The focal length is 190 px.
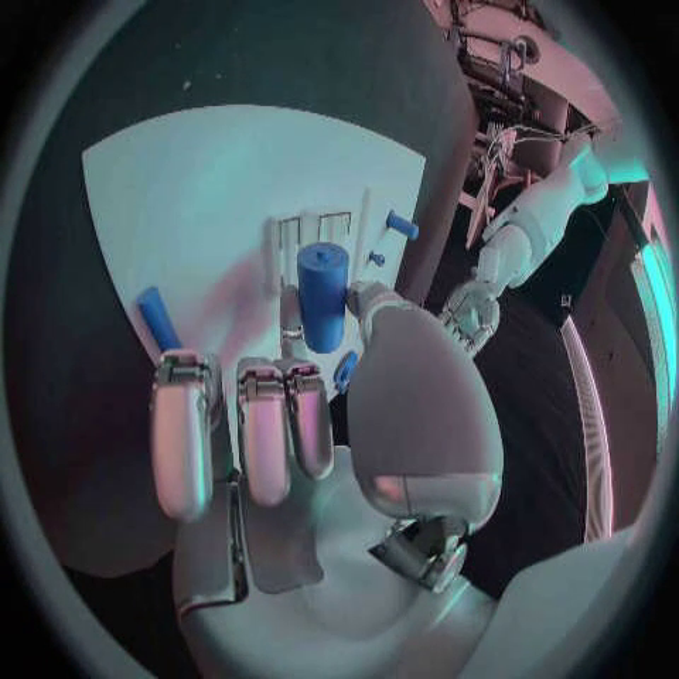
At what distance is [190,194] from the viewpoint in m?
0.082

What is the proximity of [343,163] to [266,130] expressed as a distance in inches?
3.17

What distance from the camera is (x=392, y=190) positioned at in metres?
0.223

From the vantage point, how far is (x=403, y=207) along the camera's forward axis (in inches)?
10.44

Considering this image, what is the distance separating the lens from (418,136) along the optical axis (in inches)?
8.19

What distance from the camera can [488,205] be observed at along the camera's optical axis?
1137 millimetres

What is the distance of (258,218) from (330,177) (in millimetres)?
75

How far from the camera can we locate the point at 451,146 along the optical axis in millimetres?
303

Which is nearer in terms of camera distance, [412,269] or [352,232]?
[352,232]

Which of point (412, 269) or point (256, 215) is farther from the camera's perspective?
point (412, 269)

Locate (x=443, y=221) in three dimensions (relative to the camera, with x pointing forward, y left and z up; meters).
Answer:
(0.478, -0.323, 0.281)

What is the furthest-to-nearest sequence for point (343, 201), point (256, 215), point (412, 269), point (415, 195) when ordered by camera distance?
point (412, 269) → point (415, 195) → point (343, 201) → point (256, 215)

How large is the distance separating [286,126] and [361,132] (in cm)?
8.6

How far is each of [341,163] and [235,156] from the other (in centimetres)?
9.9

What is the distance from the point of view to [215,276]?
121 mm

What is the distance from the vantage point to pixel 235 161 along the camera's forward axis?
0.093m

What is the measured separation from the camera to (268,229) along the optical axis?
135 millimetres

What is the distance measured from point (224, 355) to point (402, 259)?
0.343 metres

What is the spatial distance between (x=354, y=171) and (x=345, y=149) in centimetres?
2.3

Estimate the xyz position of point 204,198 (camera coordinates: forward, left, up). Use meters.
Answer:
(0.090, 0.081, 0.070)

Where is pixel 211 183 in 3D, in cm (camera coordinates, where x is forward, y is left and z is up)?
(8.9, 7.6, 7.7)

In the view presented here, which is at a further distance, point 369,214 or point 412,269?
point 412,269

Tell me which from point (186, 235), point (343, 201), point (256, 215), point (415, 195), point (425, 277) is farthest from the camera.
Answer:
point (425, 277)
